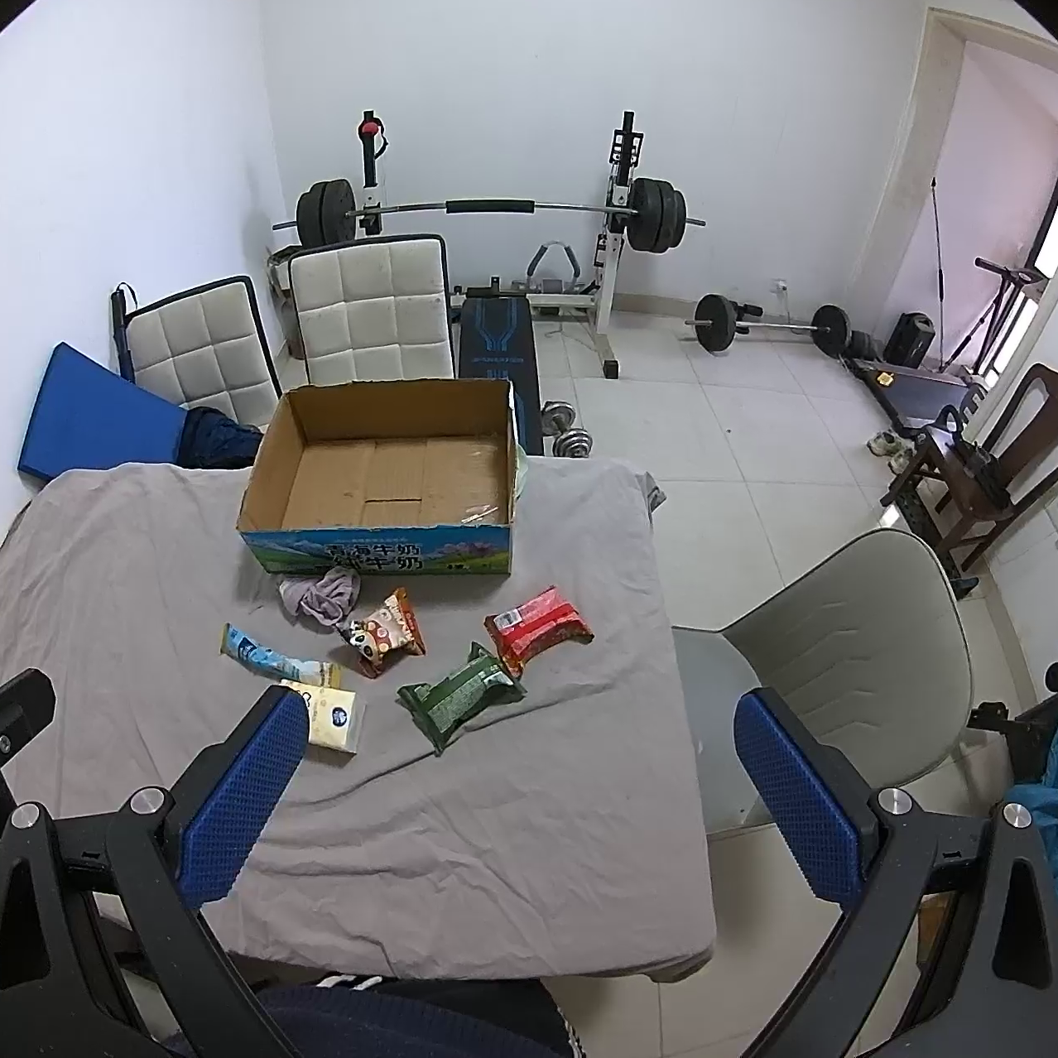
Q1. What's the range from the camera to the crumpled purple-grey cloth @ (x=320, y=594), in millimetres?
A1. Around 571 millimetres

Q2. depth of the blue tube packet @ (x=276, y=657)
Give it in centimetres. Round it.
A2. Around 53 centimetres

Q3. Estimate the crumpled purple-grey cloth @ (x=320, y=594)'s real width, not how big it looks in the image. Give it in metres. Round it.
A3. Around 0.06 metres

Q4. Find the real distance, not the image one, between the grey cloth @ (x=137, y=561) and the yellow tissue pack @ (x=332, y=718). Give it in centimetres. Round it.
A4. Around 42 centimetres

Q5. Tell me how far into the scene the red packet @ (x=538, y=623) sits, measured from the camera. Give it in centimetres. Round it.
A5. Around 58 centimetres

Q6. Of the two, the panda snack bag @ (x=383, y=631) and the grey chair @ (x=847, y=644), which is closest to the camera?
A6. The panda snack bag

